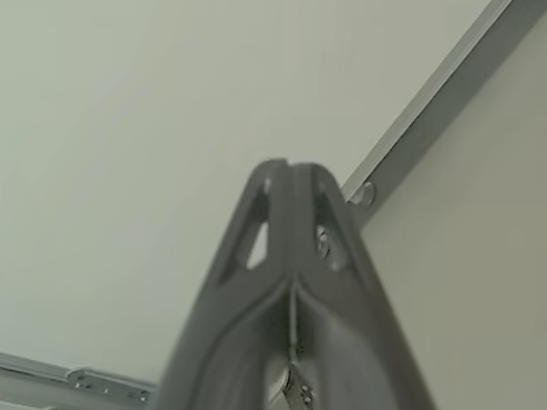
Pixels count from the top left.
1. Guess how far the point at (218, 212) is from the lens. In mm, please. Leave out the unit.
810
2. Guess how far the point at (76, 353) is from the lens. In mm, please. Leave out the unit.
926
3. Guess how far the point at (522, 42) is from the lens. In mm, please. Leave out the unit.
746
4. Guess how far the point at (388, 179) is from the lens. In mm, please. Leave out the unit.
878
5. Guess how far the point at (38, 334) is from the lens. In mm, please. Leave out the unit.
890
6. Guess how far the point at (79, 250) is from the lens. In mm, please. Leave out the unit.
813
